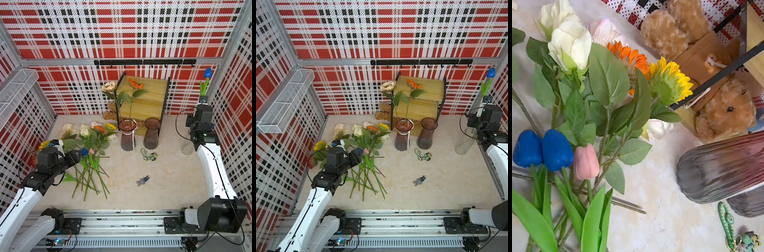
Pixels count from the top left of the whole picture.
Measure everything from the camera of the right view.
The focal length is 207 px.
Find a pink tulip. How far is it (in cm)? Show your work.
Position in the image: (585, 162)
Endpoints: (583, 147), (588, 179)
Size in pixels = sqrt((588 - 583)^2 + (179 - 147)^2) = 32 px
True size ≈ 3.9 cm
Distance from the camera = focal length * true size / size in pixels = 207 * 3.9 / 32 = 25.2 cm
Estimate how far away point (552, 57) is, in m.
0.291
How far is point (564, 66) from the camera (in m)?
0.292
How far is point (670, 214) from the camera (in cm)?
37.2
